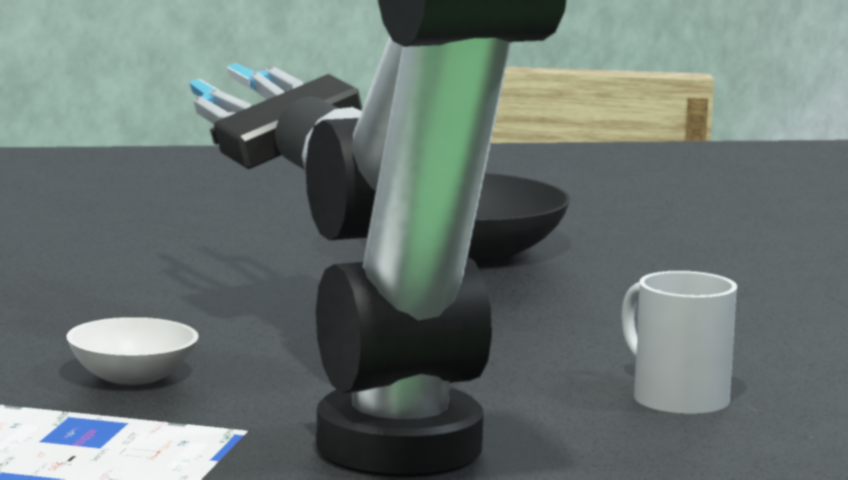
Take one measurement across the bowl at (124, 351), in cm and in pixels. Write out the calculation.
Physical size ≈ 8.8 cm
Edges: (73, 351), (191, 351)
Size in the image = 191 − 73 = 118 px
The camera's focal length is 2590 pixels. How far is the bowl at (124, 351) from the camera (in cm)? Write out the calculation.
Distance from the camera = focal length × physical size / size in the image = 2590 × 8.8 / 118 = 193.2 cm
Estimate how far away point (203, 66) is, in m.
5.444
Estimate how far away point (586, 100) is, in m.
3.488
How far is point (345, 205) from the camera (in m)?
1.887
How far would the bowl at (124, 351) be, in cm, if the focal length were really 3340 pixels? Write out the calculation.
Distance from the camera = focal length × physical size / size in the image = 3340 × 8.8 / 118 = 249.1 cm
